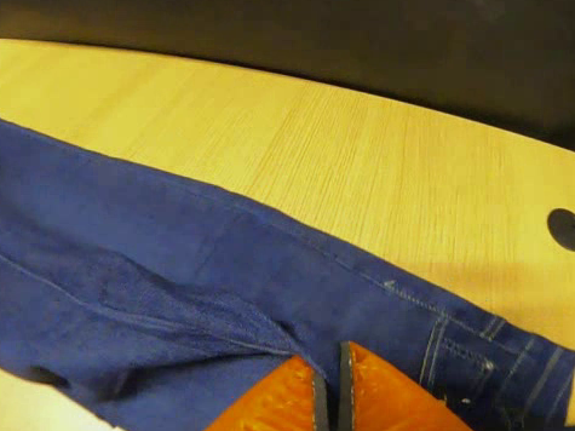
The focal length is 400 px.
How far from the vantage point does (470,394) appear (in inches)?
8.09

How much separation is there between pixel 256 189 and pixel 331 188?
0.07m

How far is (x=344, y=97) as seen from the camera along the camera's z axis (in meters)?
0.42

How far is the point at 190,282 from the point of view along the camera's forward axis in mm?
261

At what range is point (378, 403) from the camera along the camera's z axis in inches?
4.17

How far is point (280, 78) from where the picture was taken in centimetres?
43.7

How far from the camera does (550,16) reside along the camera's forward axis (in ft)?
0.90

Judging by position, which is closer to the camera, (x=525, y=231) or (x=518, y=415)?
(x=518, y=415)

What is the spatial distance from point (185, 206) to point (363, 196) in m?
0.15

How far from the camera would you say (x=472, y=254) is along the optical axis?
0.964ft

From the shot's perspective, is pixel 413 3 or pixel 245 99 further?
pixel 245 99

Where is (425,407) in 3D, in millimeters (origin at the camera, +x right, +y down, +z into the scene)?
(39, 67, 99)

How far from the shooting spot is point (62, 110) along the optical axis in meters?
0.39

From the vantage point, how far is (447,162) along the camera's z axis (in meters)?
0.36

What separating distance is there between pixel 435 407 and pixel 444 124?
37.8cm

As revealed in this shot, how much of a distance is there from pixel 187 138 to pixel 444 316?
0.29 m

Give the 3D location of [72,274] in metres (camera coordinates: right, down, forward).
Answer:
(-0.160, 0.052, 0.253)

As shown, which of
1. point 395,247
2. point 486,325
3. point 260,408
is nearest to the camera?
point 260,408

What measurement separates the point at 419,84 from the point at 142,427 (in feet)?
1.48

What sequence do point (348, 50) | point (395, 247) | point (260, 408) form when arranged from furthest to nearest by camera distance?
point (348, 50), point (395, 247), point (260, 408)

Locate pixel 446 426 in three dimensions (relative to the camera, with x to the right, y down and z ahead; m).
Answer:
(0.041, 0.068, 0.086)

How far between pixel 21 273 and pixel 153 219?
0.409 feet

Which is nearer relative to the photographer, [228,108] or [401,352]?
[401,352]
